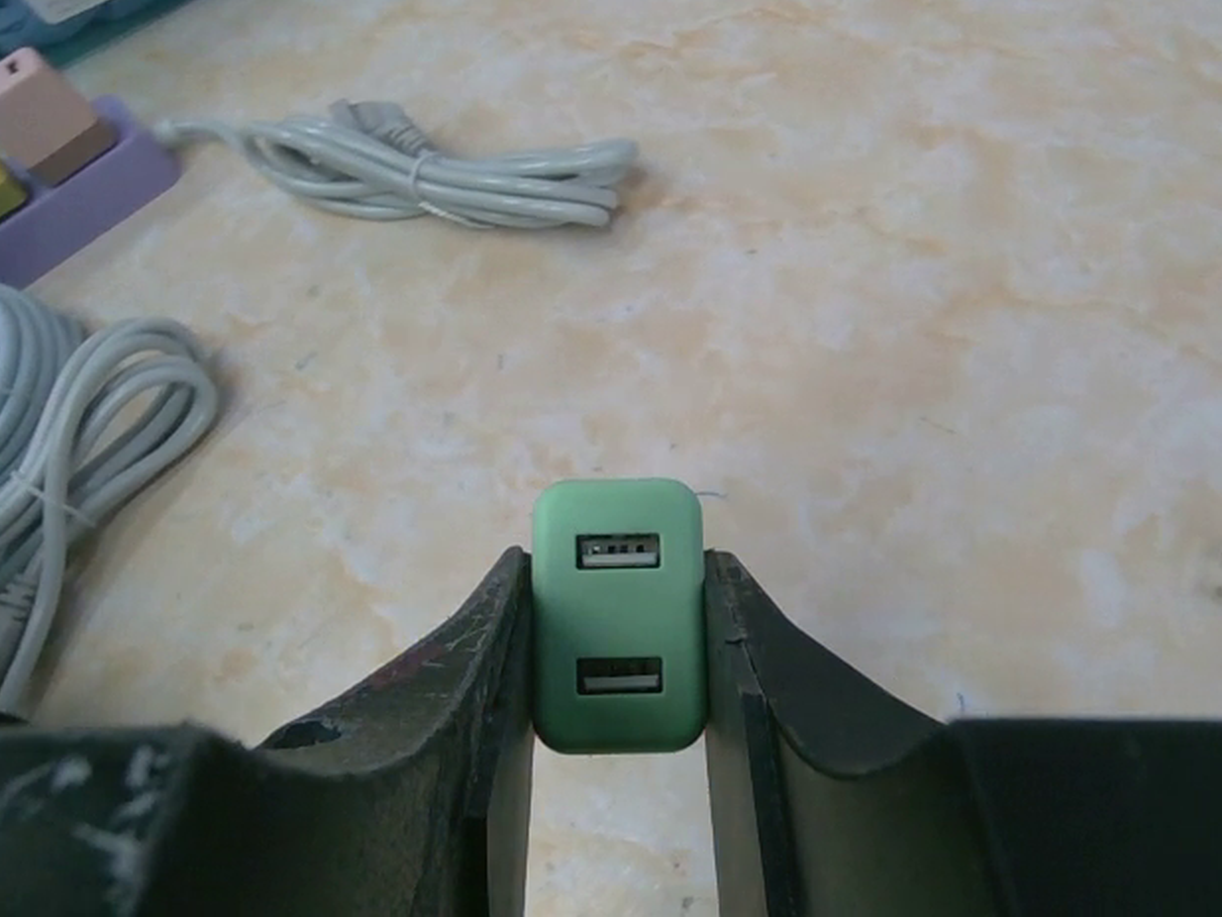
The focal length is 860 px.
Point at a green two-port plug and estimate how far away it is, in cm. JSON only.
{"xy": [616, 525], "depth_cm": 12.6}
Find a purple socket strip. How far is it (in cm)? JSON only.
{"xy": [76, 208], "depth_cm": 42.0}
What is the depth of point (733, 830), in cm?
9.8
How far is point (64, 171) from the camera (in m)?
0.407
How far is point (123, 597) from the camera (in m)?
0.336
